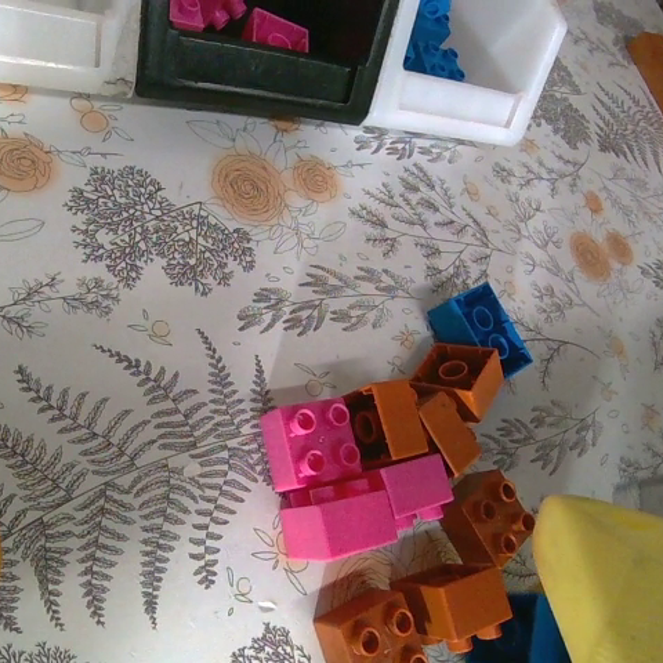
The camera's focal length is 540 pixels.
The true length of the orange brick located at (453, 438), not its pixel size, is 0.033 m.
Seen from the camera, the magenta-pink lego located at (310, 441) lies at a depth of 0.211 m.
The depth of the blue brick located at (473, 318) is 0.270 m.
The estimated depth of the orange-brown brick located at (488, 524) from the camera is 0.233 m.
